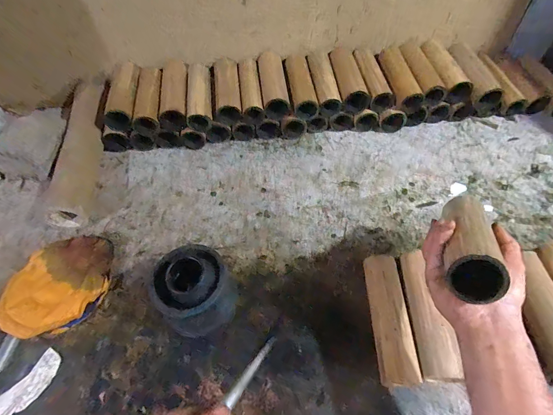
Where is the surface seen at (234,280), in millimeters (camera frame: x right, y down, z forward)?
(-66, 116, 497)

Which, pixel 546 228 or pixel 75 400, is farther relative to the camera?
pixel 546 228

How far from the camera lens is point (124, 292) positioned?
512 millimetres

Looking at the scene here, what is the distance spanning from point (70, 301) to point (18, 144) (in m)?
0.330

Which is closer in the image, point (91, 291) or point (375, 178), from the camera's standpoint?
point (91, 291)

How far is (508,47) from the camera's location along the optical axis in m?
0.768

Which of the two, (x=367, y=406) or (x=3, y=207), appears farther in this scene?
(x=3, y=207)

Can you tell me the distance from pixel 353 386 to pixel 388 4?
2.472ft

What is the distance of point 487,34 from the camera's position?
0.714 metres

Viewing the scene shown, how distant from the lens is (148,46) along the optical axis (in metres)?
0.734

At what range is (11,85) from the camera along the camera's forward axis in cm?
81.7

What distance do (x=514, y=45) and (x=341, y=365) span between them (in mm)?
869

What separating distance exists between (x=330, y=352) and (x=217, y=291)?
19.1cm

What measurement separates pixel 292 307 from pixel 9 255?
537mm

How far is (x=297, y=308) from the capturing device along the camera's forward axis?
0.491 m

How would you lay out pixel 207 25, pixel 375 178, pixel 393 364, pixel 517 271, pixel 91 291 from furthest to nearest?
1. pixel 207 25
2. pixel 375 178
3. pixel 91 291
4. pixel 393 364
5. pixel 517 271

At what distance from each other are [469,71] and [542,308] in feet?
1.585

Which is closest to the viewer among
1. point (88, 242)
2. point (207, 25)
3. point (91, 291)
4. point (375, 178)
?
point (91, 291)

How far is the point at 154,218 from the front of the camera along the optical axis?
60.4 centimetres

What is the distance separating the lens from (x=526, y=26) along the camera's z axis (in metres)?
0.728

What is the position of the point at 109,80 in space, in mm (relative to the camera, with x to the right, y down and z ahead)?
(-393, -300, 748)

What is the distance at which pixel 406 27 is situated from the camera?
0.709 m

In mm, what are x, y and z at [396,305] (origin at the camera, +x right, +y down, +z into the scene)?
(170, 138, 430)
